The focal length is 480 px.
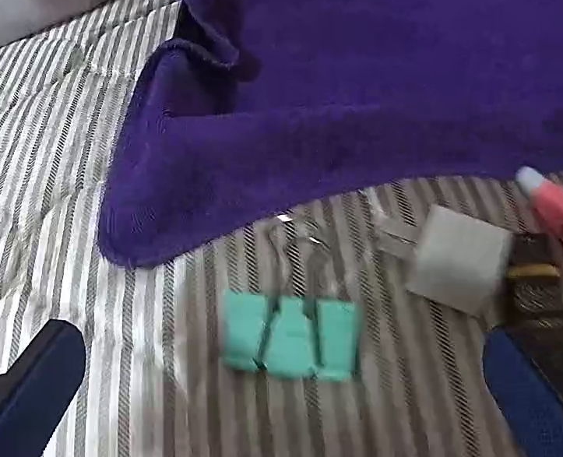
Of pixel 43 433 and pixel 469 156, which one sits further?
pixel 469 156

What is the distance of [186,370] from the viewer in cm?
15.5

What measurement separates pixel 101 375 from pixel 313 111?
12.1 cm

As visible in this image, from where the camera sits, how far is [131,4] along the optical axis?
1.014 ft

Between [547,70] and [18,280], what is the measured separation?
0.948ft

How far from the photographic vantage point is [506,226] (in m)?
0.179

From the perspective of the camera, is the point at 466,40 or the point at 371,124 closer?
the point at 371,124

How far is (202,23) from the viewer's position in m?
0.227

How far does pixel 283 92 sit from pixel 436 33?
105 mm

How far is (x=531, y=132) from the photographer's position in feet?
0.563

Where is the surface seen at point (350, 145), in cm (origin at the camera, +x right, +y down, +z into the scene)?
(2.6, -3.1, 17.7)

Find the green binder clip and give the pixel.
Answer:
(291, 337)

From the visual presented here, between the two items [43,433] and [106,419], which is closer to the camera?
[43,433]

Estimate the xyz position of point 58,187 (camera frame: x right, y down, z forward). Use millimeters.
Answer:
(-105, -18, 208)

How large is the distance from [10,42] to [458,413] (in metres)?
0.360

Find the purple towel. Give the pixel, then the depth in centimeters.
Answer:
(410, 53), 24.3 centimeters

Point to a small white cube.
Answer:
(453,267)

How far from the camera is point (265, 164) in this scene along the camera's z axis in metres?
0.177

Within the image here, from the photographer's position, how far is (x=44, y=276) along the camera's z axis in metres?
0.180

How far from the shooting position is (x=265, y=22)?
0.267 m

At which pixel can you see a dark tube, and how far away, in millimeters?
[531,282], 154 millimeters
